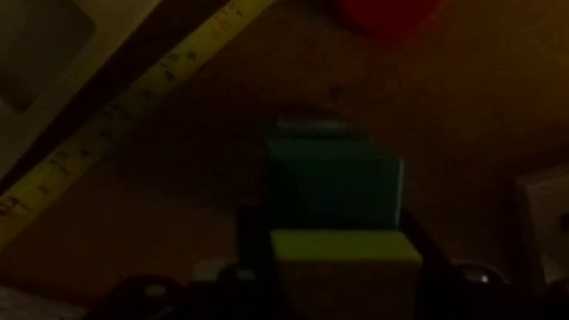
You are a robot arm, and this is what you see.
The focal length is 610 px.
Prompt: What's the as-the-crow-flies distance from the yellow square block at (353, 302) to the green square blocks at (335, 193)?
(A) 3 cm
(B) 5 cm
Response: A

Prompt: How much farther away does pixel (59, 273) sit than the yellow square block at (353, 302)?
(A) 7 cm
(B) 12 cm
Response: A

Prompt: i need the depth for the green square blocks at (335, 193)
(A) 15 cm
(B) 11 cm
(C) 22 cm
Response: A

